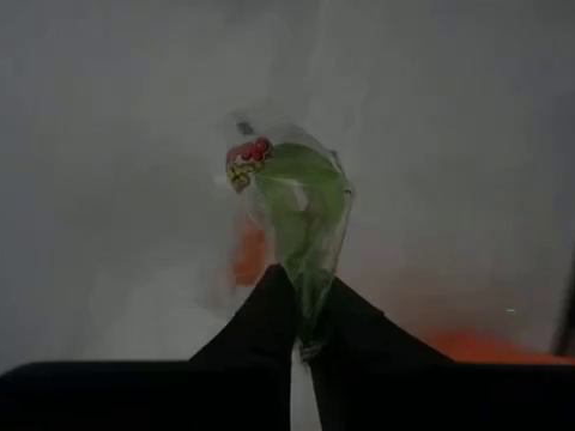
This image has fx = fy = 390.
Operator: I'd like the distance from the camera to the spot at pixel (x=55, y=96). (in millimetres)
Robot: Depth: 177 mm.
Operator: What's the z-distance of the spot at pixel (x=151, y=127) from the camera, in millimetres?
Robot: The camera is 191 mm from the spot at pixel (x=151, y=127).
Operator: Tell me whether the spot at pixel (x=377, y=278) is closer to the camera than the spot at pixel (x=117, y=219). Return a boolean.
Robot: false
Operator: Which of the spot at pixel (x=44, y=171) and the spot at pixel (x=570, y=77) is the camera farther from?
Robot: the spot at pixel (x=570, y=77)
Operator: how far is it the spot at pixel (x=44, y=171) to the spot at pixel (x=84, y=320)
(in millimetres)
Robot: 76 mm
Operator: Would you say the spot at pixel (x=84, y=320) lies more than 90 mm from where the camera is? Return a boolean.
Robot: true
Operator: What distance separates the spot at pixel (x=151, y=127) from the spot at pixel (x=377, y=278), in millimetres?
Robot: roughly 155 mm
